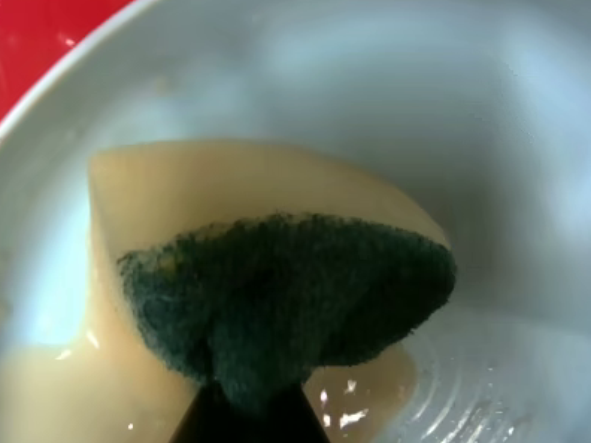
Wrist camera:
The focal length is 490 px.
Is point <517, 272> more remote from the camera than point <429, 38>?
yes
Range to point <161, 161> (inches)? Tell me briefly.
3.3in, roughly.
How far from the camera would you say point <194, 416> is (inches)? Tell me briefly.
2.8in from the camera.
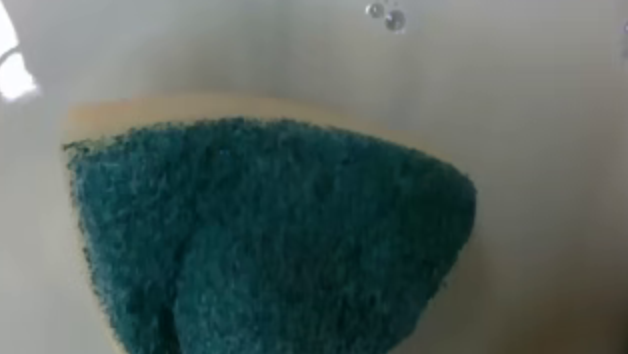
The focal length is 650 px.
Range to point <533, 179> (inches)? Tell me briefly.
5.0in, roughly.
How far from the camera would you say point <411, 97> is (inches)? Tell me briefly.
4.8in from the camera.
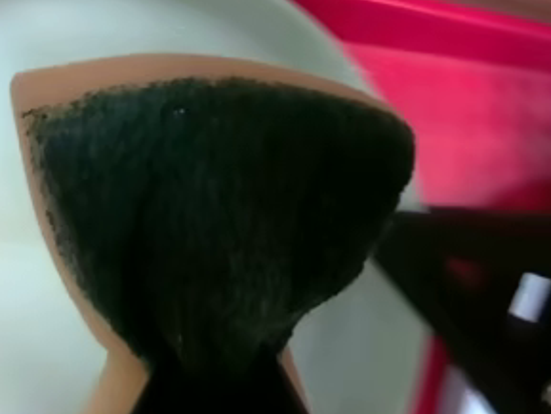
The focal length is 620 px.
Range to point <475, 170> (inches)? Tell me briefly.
9.5in, roughly.
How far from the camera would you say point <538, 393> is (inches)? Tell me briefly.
6.0in from the camera.
